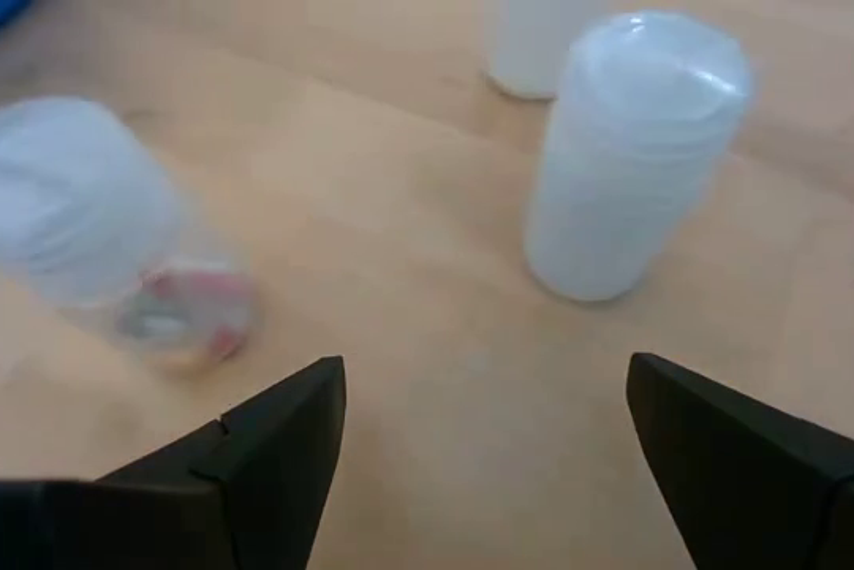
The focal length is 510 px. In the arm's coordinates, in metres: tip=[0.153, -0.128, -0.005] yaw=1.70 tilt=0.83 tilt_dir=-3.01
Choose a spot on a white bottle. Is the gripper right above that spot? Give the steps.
White bottle: at (649, 108)
Spot straight below the gripper: (481, 387)
Offset right in the image ≈ 0.026 m
Offset up in the image ≈ 0.035 m
Image right, in the arm's axes = (cos(yaw), sin(yaw)) = (cos(1.70), sin(1.70)) = (-0.129, 0.992)
Image up, in the arm's axes = (-sin(yaw), cos(yaw)) = (-0.992, -0.129)
Move = offset right × image right + offset up × image up = 0.026 × (-0.129, 0.992) + 0.035 × (-0.992, -0.129) = (-0.038, 0.021) m
New position = tip + move = (0.153, -0.128) + (-0.038, 0.021) = (0.115, -0.107) m
Length of the move = √((-0.038)² + 0.021²) = 0.043 m
Lined up (within 0.02 m)? 0.043 ≥ 0.02, so no
